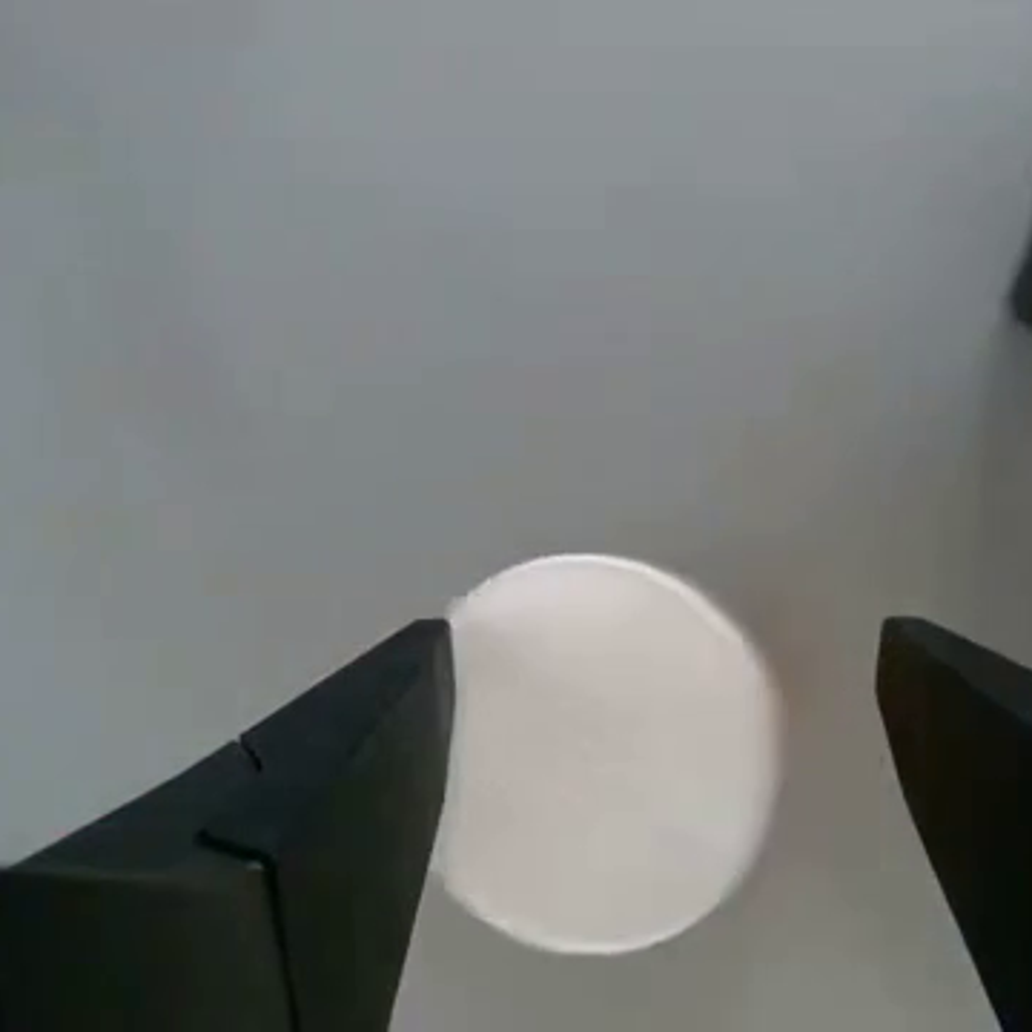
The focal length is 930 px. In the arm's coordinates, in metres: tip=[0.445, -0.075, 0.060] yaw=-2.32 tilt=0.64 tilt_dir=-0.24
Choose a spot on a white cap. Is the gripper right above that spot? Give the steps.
White cap: at (606, 752)
Going straight down, the gripper lands at: (690, 670)
Error right in the image ≈ -0.010 m
Error up in the image ≈ -0.010 m
Image right, in the arm's axes = (cos(yaw), sin(yaw)) = (cos(-2.32), sin(-2.32)) = (-0.681, -0.732)
Image up, in the arm's axes = (-sin(yaw), cos(yaw)) = (0.732, -0.681)
Move = error right * image right + error up * image up = -0.010 * (-0.681, -0.732) + (-0.010) * (0.732, -0.681) = (-0.001, 0.014) m
New position = tip + move = (0.445, -0.075) + (-0.001, 0.014) = (0.444, -0.061) m
Length of the move = sqrt((-0.001)^2 + 0.014^2) = 0.014 m
Lined up (within 0.02 m)? 0.014 < 0.02, so yes
